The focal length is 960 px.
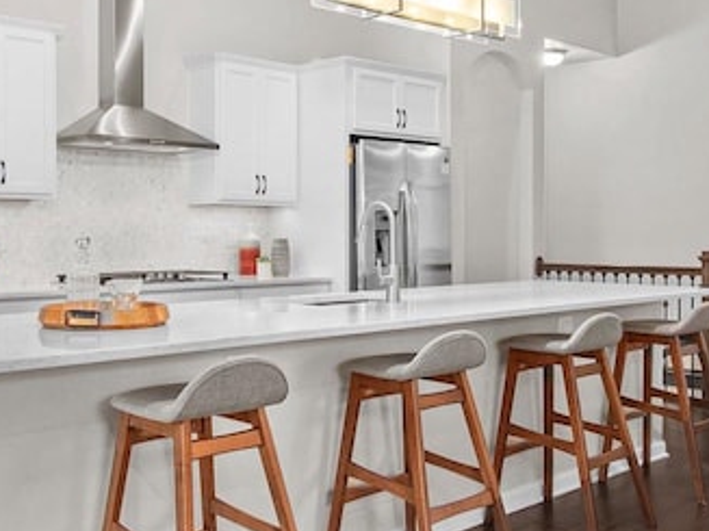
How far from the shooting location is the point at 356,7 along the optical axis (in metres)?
3.63

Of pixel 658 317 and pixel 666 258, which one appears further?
pixel 666 258

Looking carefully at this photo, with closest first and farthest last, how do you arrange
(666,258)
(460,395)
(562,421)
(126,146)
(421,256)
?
(460,395)
(562,421)
(126,146)
(421,256)
(666,258)

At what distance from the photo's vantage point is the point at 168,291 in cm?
502

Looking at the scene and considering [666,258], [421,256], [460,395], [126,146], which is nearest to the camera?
[460,395]

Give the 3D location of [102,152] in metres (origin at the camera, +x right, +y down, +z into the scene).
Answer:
(-1.44, -0.64, 5.41)

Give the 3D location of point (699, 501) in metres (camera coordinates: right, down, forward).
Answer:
(1.47, 1.01, 4.18)

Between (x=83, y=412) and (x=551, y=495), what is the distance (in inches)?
92.2

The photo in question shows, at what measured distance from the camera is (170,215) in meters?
5.74

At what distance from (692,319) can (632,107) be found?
168 inches

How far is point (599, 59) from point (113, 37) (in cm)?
462

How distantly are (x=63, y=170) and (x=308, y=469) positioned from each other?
2718 mm

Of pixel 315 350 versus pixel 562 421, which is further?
pixel 562 421

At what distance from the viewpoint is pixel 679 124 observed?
25.9 ft

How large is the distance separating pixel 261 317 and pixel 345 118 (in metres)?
2.90

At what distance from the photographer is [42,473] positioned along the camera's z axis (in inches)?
101

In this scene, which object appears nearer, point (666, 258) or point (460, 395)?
point (460, 395)

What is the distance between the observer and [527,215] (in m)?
7.27

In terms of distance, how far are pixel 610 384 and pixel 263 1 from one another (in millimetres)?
3693

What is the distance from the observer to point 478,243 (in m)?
6.79

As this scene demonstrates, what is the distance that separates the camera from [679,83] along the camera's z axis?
310 inches

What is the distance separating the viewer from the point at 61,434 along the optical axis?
2.62 metres

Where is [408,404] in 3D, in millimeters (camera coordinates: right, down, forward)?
(171, 441, 3071)
